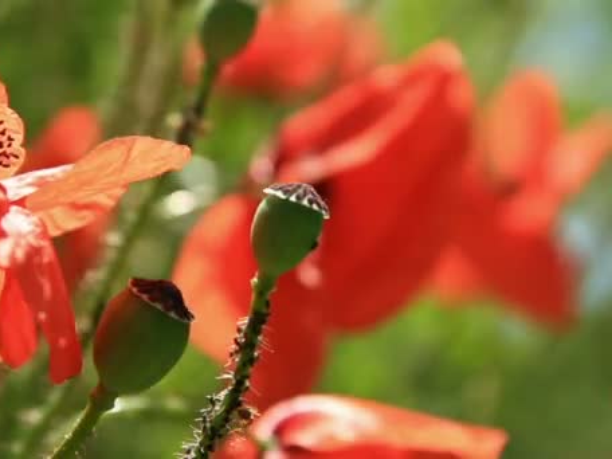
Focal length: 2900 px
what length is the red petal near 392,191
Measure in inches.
2.1
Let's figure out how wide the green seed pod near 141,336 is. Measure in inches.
0.4
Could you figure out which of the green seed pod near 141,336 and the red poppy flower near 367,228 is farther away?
red poppy flower
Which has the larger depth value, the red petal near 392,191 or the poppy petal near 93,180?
red petal
